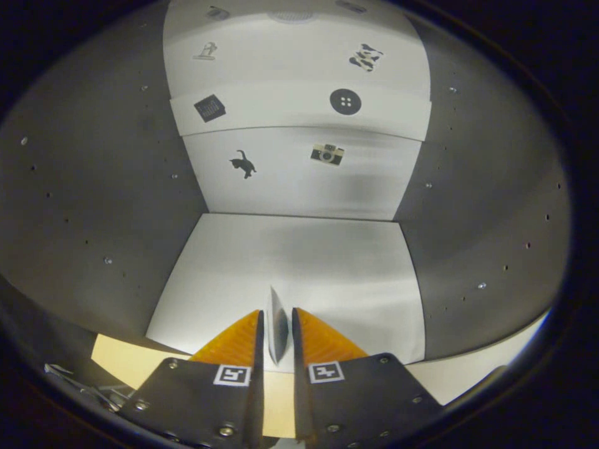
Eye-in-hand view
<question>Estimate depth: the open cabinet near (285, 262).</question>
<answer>Looks like 291 millimeters.</answer>
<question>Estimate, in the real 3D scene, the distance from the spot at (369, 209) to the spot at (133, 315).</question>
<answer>That's roughly 420 millimeters.</answer>
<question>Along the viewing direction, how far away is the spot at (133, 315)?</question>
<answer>The spot at (133, 315) sits about 164 millimeters away.</answer>
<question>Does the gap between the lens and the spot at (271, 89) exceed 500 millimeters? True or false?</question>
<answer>False.</answer>
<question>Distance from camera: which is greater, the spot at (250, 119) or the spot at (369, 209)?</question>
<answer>Probably the spot at (369, 209).</answer>
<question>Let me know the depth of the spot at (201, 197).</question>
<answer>About 361 millimeters from the camera.</answer>
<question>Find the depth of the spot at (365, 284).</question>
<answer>It's 264 millimeters away.</answer>
